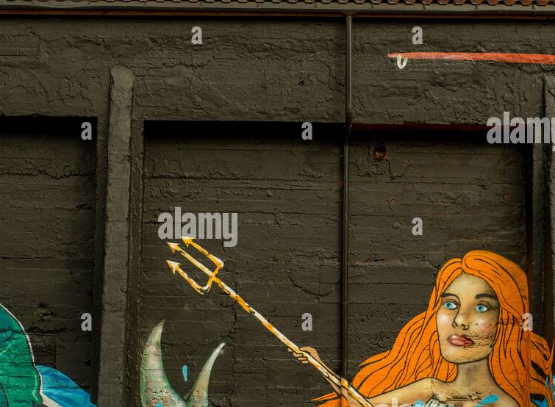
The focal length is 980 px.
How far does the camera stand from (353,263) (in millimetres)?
9967

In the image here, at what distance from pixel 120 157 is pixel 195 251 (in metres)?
1.21

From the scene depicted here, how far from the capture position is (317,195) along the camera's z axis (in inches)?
396

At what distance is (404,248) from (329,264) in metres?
0.78

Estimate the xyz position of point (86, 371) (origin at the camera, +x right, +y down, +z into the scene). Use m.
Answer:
(-1.89, 1.66, 9.55)

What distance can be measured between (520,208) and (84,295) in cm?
450

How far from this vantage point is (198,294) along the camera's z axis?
9767 millimetres

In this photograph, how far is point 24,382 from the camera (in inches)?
373

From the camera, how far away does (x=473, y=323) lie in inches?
389

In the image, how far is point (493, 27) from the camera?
10.2 metres

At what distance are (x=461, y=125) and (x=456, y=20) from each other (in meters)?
1.06

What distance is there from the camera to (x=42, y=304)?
9.65 meters

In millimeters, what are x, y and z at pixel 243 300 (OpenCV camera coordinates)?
(-337, 968, 9793)

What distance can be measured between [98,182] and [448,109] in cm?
356

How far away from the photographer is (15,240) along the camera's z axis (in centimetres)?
973

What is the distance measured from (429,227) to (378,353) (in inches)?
54.4

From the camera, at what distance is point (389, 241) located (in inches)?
394

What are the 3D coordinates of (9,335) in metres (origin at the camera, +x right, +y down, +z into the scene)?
(-2.67, 1.31, 9.57)
